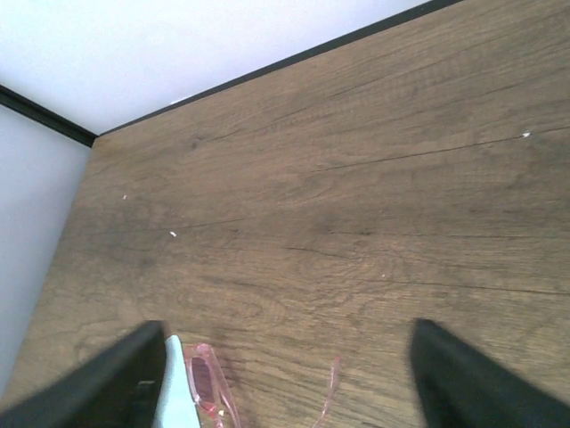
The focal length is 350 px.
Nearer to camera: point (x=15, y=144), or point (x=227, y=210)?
Point (x=227, y=210)
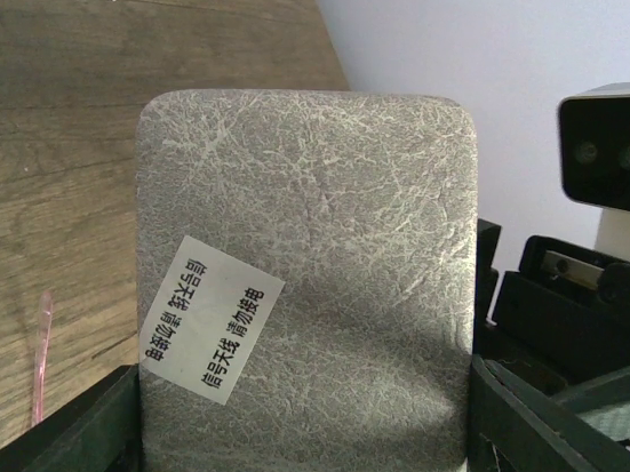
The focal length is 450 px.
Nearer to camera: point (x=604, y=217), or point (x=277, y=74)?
Point (x=604, y=217)
